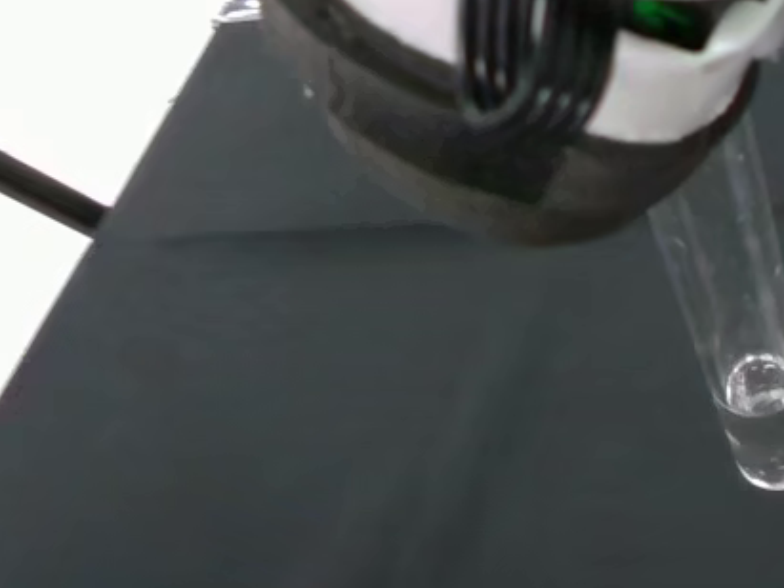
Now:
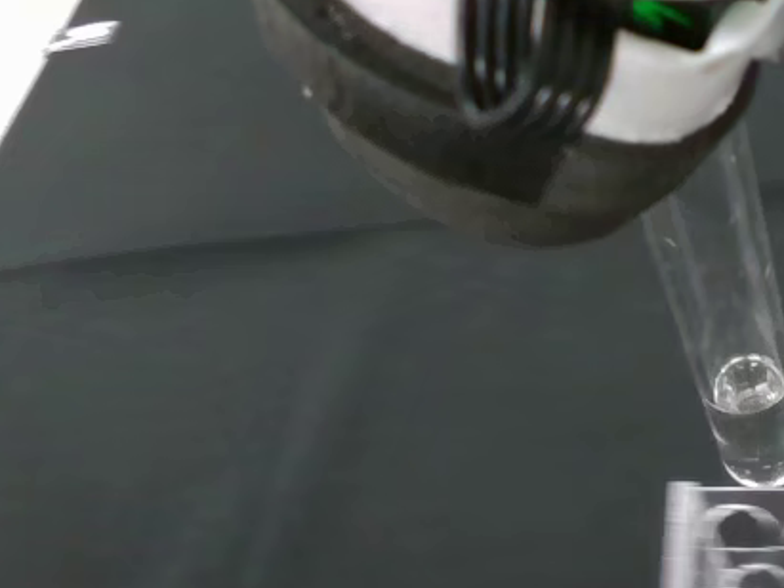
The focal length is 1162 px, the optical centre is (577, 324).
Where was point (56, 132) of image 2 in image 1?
[218, 109]
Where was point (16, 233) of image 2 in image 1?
[178, 207]
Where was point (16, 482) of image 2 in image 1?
[175, 451]
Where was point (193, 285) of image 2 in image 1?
[351, 268]
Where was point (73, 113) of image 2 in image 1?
[235, 91]
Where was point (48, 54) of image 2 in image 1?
[217, 25]
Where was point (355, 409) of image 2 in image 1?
[510, 403]
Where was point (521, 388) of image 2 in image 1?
[681, 394]
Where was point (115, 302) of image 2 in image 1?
[274, 280]
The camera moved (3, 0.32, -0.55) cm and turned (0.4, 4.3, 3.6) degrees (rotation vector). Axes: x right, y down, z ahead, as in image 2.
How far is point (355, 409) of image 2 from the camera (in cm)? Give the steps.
In image 1: (510, 403)
Lens distortion: small
Without the rotation = (510, 403) rotated by (-0.4, -4.3, -3.6) degrees = (427, 419)
Shift in x = 427 - 355 = 72 px
Pixels from centre = 427 - 577 = -150 px
Depth = (focal length * move right - pixels from centre * move ahead) / shift = (1162 * 3 - (-150) * (-0.55)) / 72 = (3486 - 82.5) / 72 = 3403.5 / 72 = 47.3 cm
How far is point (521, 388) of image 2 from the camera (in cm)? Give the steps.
In image 1: (681, 394)
Lens distortion: small
Without the rotation = (681, 394) rotated by (-0.4, -4.3, -3.6) degrees = (598, 398)
Shift in x = 598 - 521 = 77 px
Pixels from centre = 598 - 577 = 21 px
Depth = (focal length * move right - pixels from centre * move ahead) / shift = (1162 * 3 - 21 * (-0.55)) / 77 = (3486 - (-11.55)) / 77 = 3497.55 / 77 = 45.4 cm
